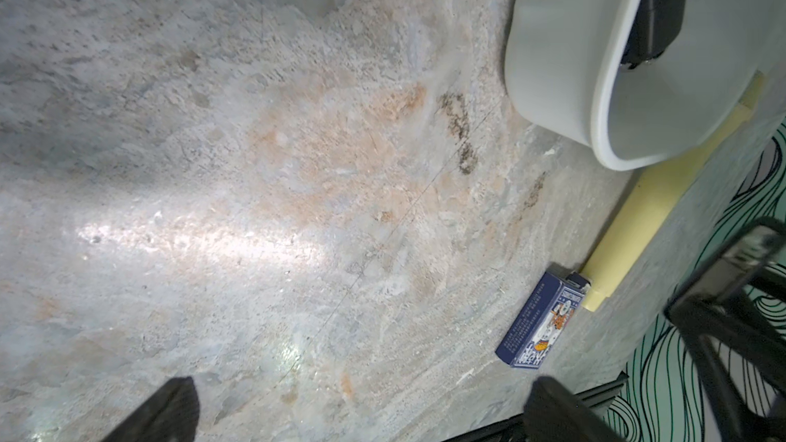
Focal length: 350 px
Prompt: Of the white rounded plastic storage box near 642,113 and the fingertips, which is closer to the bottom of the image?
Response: The fingertips.

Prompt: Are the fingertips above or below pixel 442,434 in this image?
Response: Above.

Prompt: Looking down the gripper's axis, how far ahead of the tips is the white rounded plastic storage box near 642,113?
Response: 16.0 centimeters.

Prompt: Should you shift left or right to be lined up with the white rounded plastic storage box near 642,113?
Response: Right.

